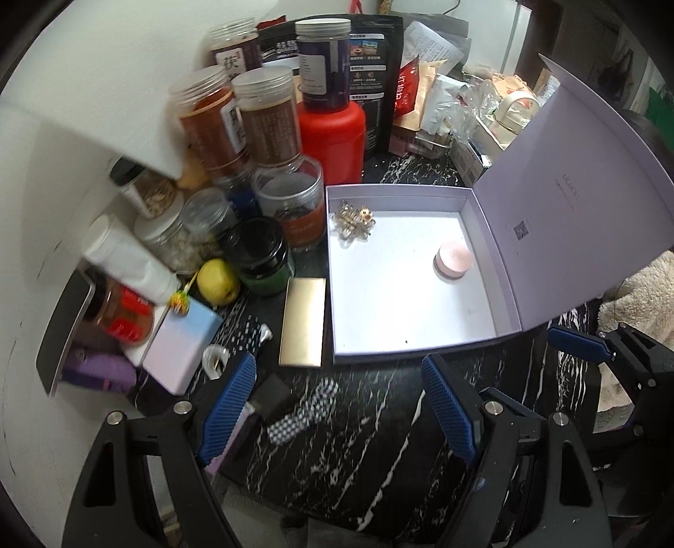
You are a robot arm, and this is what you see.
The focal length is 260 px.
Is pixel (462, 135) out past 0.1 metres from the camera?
Yes
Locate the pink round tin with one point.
(452, 261)
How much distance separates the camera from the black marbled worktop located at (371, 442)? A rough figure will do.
0.25 metres
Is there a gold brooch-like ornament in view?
Yes
